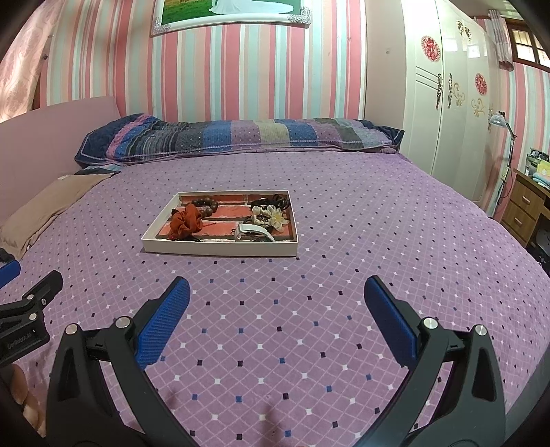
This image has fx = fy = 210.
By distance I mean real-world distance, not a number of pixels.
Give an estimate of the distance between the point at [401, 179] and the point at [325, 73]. 125.9 cm
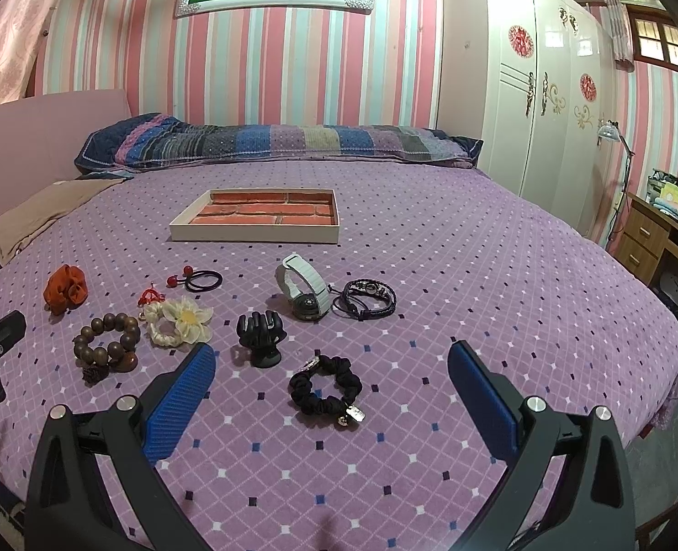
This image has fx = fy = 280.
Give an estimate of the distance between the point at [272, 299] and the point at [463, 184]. 98.9 cm
